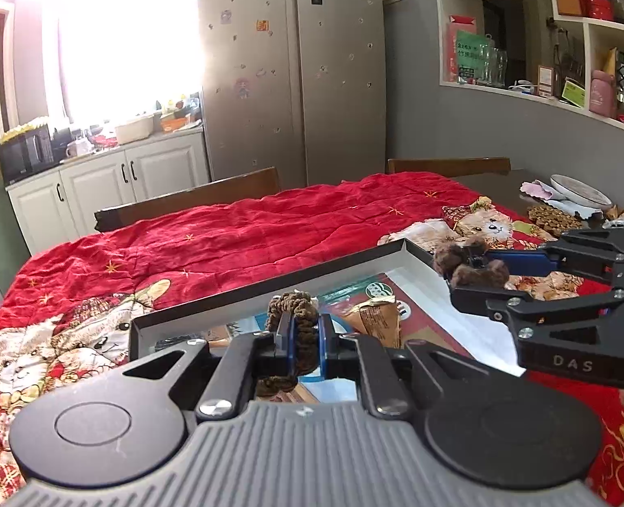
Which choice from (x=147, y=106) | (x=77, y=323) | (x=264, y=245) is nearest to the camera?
(x=77, y=323)

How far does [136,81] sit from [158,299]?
1988mm

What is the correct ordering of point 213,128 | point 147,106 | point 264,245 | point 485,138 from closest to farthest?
point 264,245, point 485,138, point 213,128, point 147,106

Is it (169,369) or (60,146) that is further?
(60,146)

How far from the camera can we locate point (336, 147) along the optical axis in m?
1.45

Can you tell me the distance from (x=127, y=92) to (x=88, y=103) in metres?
0.31

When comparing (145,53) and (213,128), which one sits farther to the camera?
(145,53)

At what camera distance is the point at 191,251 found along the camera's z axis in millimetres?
418

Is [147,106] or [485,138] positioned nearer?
[485,138]

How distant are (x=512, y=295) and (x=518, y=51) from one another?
2.69 metres

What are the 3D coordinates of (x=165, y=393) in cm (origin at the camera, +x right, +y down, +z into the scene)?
(-3.5, 3.4, 6.2)

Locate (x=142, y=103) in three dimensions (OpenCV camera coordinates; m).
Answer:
(-1.144, -1.013, 1.637)

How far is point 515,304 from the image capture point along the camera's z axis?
13.4 centimetres

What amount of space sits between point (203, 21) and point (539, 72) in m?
1.35

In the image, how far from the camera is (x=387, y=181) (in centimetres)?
63.4

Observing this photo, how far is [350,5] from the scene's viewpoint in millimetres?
1097

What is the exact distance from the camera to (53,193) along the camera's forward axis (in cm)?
128.0

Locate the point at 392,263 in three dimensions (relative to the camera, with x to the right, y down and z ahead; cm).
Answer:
(9.7, 1.2, 35.8)

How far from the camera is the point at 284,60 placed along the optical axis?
115.6 centimetres

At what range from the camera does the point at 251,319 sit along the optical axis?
0.967ft

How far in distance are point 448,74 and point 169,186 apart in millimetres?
1562

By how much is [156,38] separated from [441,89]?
1.80m

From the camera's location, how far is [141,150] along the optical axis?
1.42 metres
